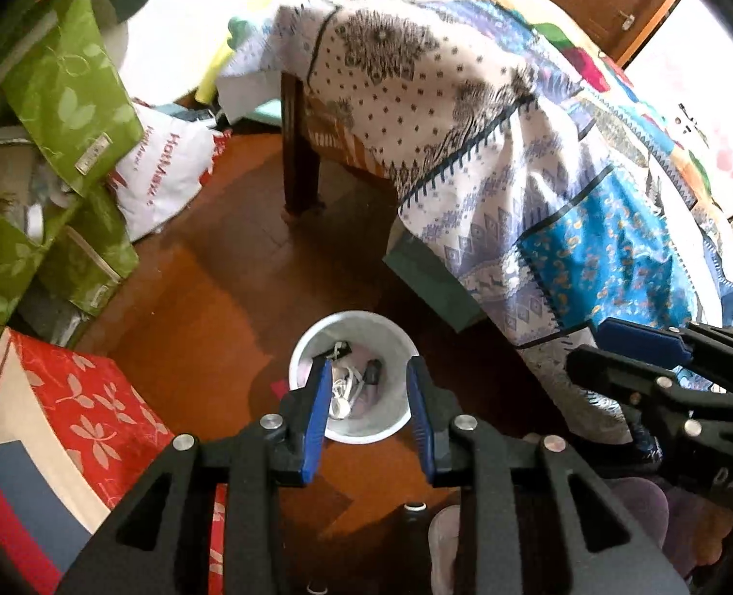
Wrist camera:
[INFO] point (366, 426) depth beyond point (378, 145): 6 inches.
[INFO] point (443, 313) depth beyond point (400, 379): 7 inches.
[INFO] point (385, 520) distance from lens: 19 inches.
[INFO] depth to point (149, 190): 19 inches.
